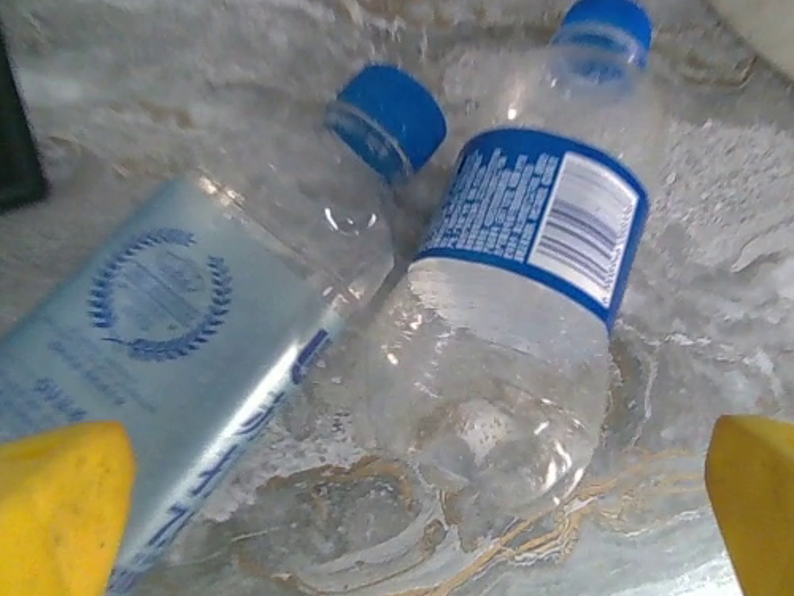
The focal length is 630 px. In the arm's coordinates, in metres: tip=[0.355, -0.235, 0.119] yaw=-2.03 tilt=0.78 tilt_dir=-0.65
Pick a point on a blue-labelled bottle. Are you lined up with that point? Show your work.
Blue-labelled bottle: pixel (180, 337)
Going straight down, the gripper lands at: (355, 441)
Offset right in the picture ≈ -0.043 m
Offset up in the picture ≈ 0.022 m
Picture right, in the arm's axes = (cos(yaw), sin(yaw)) = (cos(-2.03), sin(-2.03)) = (-0.443, -0.896)
Picture up, in the arm's axes = (-sin(yaw), cos(yaw)) = (0.896, -0.443)
Move = offset right * picture right + offset up * picture up = -0.043 * (-0.443, -0.896) + 0.022 * (0.896, -0.443) = (0.039, 0.029) m
New position = tip + move = (0.355, -0.235) + (0.039, 0.029) = (0.394, -0.206) m
Length of the move = sqrt(0.039^2 + 0.029^2) = 0.049 m
Lined up (within 0.02 m)? 0.049 >= 0.02, so no
